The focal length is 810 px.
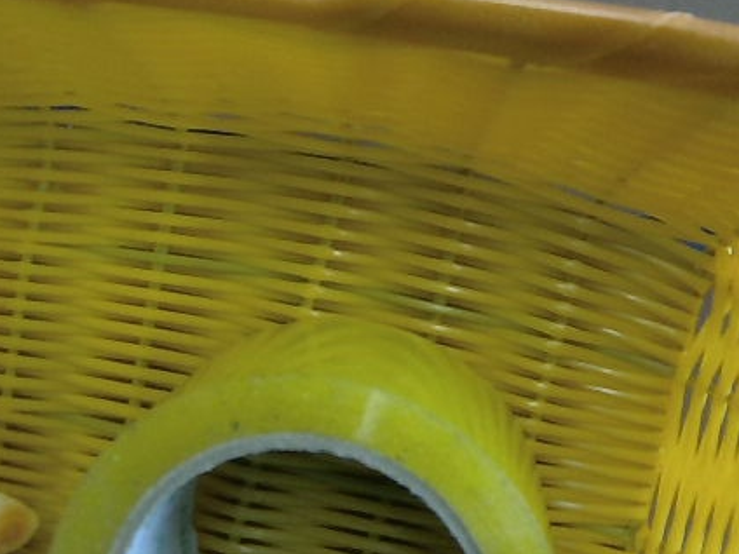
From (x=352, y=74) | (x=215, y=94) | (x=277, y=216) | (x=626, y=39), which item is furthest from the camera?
(x=277, y=216)

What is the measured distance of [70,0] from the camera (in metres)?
0.15

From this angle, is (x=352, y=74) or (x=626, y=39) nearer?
(x=626, y=39)

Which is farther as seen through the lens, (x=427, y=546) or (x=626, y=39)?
(x=427, y=546)

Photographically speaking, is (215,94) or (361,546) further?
(361,546)

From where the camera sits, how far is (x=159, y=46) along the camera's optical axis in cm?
17.0

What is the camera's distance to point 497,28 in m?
0.14

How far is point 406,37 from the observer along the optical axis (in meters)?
0.15

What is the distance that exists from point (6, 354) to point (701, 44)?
192 millimetres

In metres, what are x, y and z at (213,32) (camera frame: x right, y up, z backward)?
(-0.031, 0.049, -0.159)

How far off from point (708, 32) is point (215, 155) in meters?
0.13

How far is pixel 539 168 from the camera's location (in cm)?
19.4

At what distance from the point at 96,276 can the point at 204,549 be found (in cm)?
8.0

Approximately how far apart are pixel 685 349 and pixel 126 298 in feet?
0.49

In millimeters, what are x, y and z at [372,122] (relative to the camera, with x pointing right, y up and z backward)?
(1, 37, -194)

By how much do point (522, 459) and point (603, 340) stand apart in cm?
3.9

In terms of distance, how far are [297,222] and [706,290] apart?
105mm

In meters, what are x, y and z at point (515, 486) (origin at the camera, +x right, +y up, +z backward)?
(0.029, -0.042, -0.162)

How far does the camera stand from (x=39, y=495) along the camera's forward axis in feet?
0.76

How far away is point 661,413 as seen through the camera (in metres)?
0.21

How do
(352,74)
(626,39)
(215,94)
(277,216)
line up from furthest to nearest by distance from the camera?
(277,216)
(215,94)
(352,74)
(626,39)

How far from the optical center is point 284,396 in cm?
16.0

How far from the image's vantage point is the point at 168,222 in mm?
217
